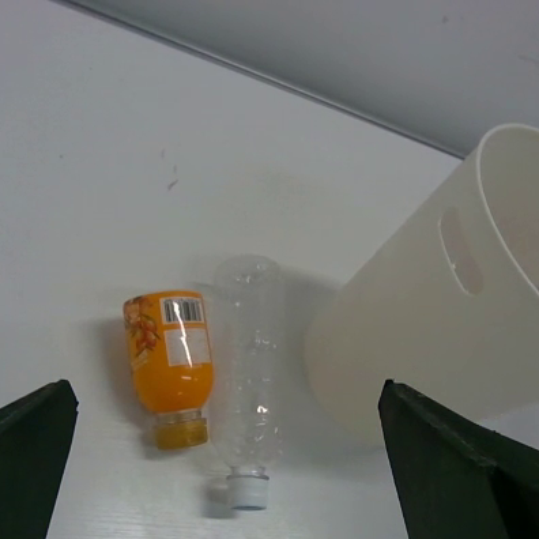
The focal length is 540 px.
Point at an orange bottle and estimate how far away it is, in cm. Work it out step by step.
Pixel: (168, 336)
Edge pixels: (160, 293), (184, 447)
Size in the image = √((184 - 160)² + (447 - 293)²) = 156 px
True size ≈ 11.3 cm
Distance = focal length · true size / size in the image = 540 · 11.3 / 156 = 39.1 cm
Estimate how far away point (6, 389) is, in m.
0.385
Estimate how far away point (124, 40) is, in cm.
59.7
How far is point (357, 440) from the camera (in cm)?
49.1
